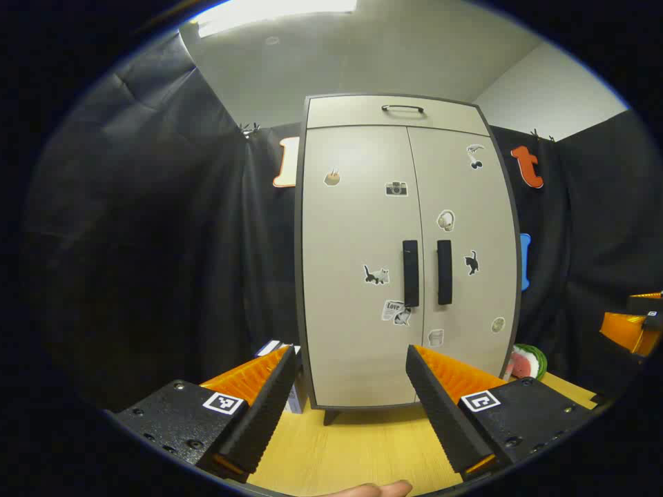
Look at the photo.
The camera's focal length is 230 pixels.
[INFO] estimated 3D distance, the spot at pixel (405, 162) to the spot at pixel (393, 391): 624 mm.
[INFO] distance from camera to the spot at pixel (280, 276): 919 mm.
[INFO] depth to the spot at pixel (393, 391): 423 mm.
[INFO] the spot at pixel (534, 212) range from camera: 695 mm.
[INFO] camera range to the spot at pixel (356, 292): 437 mm.
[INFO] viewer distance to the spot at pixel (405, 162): 442 mm.
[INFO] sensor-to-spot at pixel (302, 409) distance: 524 mm.
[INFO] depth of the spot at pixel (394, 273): 431 mm.
